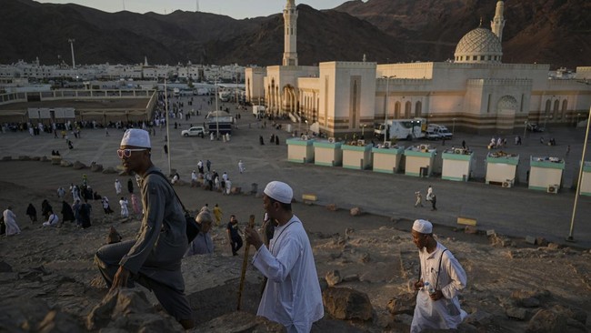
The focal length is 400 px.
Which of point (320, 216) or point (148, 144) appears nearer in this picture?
point (148, 144)

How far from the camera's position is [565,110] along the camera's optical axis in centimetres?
4091

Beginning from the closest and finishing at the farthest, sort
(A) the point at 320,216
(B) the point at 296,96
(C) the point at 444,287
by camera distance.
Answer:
1. (C) the point at 444,287
2. (A) the point at 320,216
3. (B) the point at 296,96

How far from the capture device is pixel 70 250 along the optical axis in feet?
33.6

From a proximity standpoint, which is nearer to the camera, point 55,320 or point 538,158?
point 55,320

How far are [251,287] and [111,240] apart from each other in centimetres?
301

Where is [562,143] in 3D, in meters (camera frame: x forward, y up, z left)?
(31.17, 1.82, -20.89)

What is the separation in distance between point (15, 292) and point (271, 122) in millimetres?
39564

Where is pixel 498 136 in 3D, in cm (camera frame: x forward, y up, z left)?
(3406, 253, -1738)

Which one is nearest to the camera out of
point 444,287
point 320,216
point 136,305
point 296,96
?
point 136,305

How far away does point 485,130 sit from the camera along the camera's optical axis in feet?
116

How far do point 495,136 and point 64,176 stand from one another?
1267 inches

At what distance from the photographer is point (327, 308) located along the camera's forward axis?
543cm

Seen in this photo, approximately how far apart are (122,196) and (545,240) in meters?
16.3

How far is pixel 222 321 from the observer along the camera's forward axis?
10.0 ft

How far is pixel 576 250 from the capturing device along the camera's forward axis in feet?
40.9

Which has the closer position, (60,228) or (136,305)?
(136,305)

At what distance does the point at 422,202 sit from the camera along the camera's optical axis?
16984 mm

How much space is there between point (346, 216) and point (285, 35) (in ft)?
126

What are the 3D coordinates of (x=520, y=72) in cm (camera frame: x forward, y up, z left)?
(3909, 924, -2209)

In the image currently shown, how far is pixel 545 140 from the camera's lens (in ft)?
105

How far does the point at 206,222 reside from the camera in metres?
6.46

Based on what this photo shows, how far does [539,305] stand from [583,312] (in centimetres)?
125
